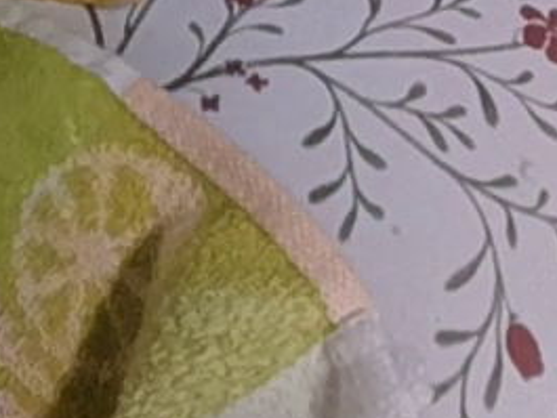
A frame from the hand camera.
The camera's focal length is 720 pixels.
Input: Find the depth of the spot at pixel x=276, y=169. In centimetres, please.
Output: 13.0 centimetres.
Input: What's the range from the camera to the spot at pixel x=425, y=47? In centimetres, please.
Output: 15.2 centimetres.
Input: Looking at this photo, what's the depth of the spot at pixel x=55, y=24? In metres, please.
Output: 0.127 metres.
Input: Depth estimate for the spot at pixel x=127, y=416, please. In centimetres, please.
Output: 9.2 centimetres.
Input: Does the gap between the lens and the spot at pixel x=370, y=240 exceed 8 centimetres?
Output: Yes.
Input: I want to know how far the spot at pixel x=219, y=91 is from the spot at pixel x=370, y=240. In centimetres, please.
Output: 4.0 centimetres.
